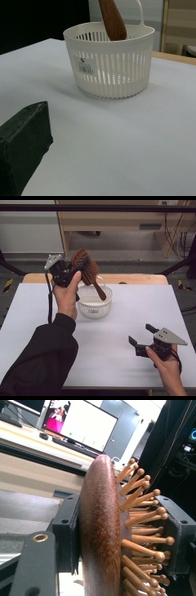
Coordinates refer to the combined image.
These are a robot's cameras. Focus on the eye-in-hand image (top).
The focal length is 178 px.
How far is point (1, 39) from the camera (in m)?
1.00
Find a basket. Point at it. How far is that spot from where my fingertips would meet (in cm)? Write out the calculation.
Where the fingertips would meet: pixel (124, 108), depth: about 11.2 cm
Basket: pixel (111, 71), depth: about 27.4 cm
Ahead = object depth - fingertip depth = 27.4 - 11.2 = 16.2 cm
Right of the fingertips: about -0.8 cm
Down from the fingertips: about -4.7 cm
Total distance = sqrt(ahead^2 + right^2 + down^2) = sqrt(16.2^2 + (-0.8)^2 + (-4.7)^2) = 16.9 cm
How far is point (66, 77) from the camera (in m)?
0.39
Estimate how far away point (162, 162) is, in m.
0.20
